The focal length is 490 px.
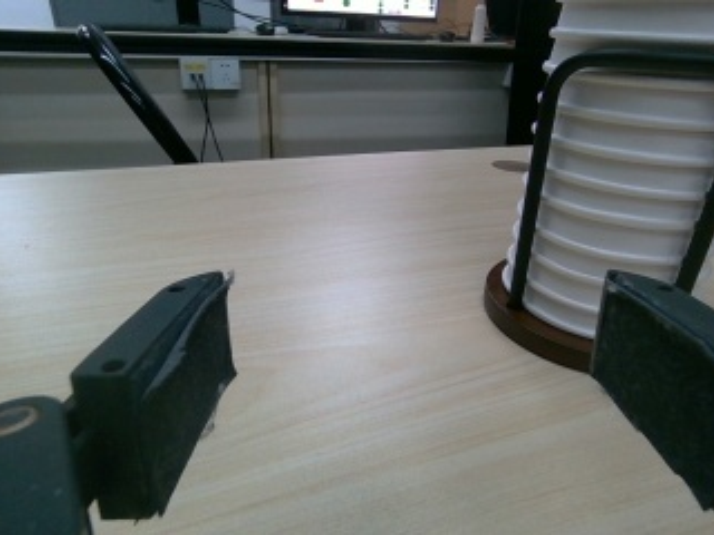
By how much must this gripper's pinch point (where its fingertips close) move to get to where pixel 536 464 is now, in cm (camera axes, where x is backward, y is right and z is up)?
(-5.2, 5.1, -6.0)

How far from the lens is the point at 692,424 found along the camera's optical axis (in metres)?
0.071

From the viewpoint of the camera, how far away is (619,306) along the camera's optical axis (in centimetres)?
8.9

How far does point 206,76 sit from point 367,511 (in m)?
1.508

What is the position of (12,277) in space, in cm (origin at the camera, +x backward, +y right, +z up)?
(-27.4, -19.4, -0.6)

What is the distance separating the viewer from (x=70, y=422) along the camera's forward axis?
64mm

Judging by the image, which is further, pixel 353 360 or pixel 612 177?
pixel 353 360

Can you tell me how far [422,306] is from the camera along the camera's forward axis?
0.257 m

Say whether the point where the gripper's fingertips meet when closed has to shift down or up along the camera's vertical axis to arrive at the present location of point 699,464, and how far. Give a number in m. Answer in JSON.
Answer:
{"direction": "down", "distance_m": 0.022}

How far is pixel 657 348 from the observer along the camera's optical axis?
0.079 metres

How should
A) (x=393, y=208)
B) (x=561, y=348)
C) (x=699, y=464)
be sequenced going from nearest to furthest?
(x=699, y=464) < (x=561, y=348) < (x=393, y=208)

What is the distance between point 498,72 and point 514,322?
1691mm

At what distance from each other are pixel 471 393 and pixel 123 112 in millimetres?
1504

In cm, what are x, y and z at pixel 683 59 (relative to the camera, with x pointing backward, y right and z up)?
(-15.7, 10.8, 6.9)

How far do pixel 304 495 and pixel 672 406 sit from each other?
0.370ft

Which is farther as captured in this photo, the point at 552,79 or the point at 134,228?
the point at 134,228

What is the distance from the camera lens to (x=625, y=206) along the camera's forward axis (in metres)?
0.185

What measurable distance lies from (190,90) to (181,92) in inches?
1.12

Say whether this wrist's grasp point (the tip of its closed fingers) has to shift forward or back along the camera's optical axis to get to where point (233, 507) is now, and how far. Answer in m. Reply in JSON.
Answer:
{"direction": "forward", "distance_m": 0.035}

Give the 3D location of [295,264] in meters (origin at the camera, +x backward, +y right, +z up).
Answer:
(-0.298, -0.037, 0.002)

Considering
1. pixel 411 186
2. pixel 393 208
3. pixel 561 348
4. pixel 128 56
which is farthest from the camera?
pixel 128 56

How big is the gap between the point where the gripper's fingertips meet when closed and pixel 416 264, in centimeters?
19.1

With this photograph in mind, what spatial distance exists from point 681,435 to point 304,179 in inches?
16.21

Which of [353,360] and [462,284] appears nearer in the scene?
[353,360]

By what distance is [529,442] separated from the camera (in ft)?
0.570

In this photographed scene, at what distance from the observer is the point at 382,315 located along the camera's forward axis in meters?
0.249

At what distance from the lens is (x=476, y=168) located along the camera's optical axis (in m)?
0.511
